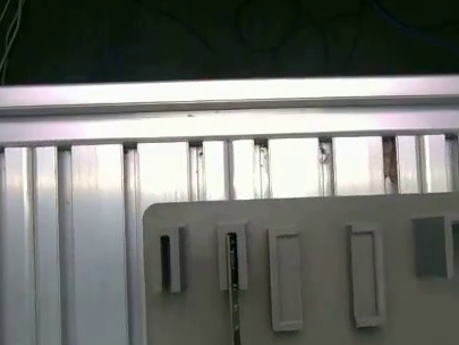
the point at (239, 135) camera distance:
11.0 inches.
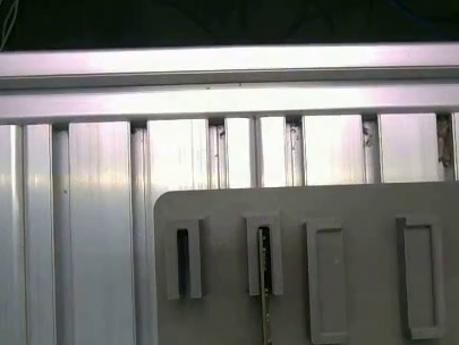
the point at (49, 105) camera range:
9.3 inches.
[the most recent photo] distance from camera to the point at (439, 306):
8.0 inches.
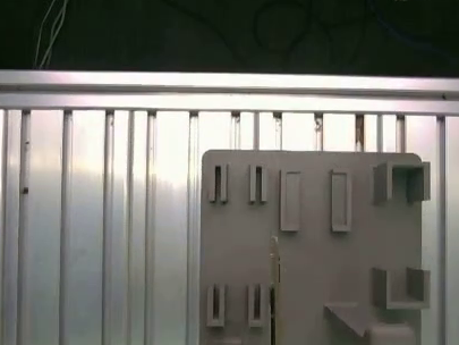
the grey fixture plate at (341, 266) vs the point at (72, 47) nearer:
The grey fixture plate at (341, 266).
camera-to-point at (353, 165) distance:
16.6 inches.
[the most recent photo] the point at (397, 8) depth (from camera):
51.9 inches.
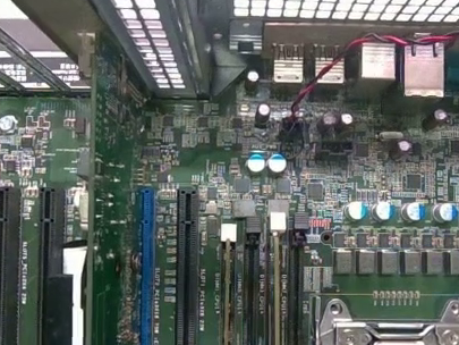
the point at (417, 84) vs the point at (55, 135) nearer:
The point at (417, 84).
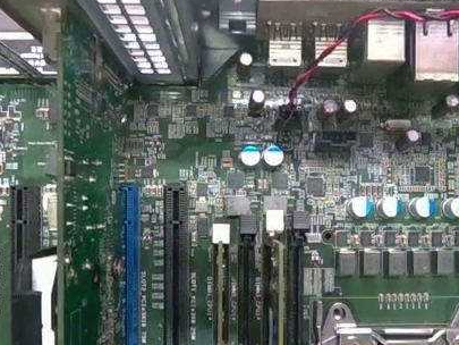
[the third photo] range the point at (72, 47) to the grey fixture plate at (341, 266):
45.2 inches.
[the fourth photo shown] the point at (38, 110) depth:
8.4 inches.
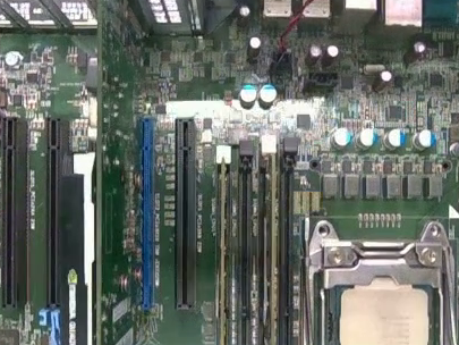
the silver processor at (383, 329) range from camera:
8.1 inches.
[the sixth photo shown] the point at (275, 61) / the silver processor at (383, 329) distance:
5.4 inches.
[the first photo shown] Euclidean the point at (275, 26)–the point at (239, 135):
37.3 inches.
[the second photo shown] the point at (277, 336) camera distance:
8.4 inches.
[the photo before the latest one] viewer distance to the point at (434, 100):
7.4 inches.
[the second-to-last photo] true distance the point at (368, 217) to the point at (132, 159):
4.0 inches.
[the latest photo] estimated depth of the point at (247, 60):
8.9 inches.
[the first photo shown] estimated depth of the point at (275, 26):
45.6 inches.
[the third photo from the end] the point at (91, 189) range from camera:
5.3 inches.
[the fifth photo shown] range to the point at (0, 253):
7.3 inches.
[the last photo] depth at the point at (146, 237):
8.3 inches.
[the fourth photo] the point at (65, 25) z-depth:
5.5 inches.
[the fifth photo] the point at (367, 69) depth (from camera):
6.9 inches.
